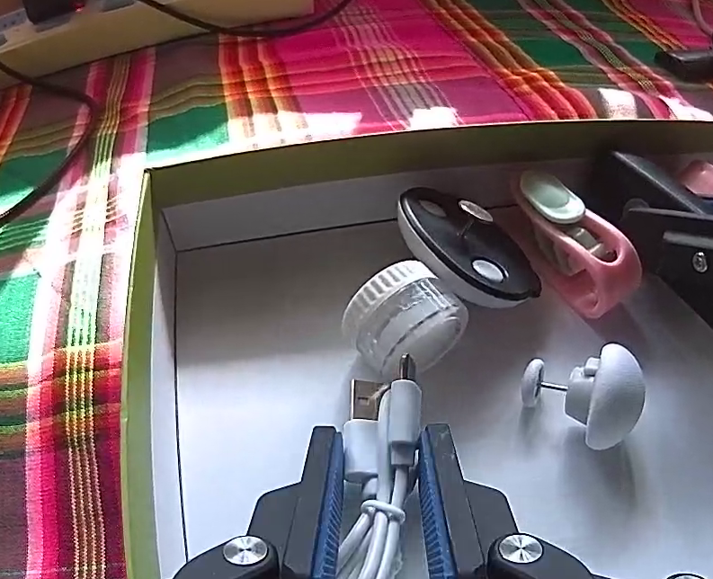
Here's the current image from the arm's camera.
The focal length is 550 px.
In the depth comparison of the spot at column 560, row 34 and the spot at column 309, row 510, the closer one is the spot at column 309, row 510.
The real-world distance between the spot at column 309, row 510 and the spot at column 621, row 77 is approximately 273 millimeters.
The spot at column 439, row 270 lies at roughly 140 millimeters from the camera.
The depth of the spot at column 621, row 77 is 258 millimeters.
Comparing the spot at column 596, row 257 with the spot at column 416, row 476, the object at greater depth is the spot at column 596, row 257.
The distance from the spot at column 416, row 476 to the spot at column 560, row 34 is 282 millimeters.
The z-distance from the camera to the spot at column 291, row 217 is 168 millimeters.
